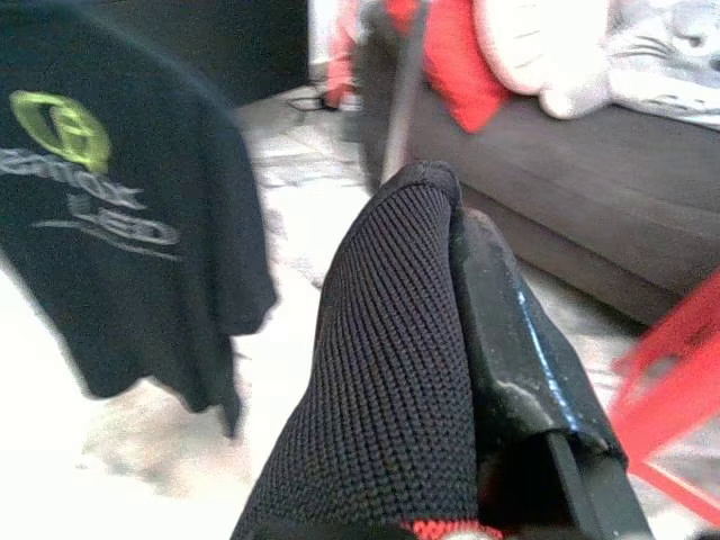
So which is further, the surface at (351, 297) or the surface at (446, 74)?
surface at (446, 74)

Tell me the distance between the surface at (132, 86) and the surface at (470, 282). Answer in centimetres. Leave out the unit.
33.8

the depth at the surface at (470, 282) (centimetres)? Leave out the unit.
6.8

